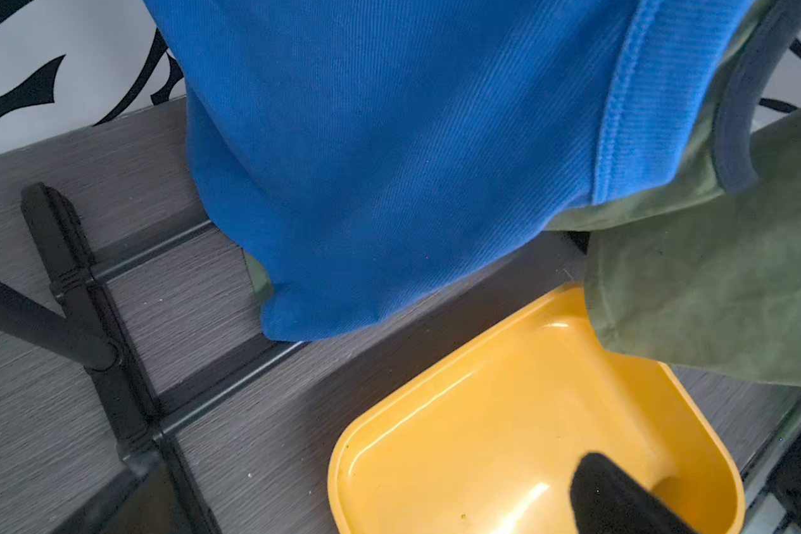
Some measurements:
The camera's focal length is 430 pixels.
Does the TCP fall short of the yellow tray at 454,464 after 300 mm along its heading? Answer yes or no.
no
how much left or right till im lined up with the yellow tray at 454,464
That's 0.091 m right.
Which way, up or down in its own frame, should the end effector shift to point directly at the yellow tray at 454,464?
It's down.
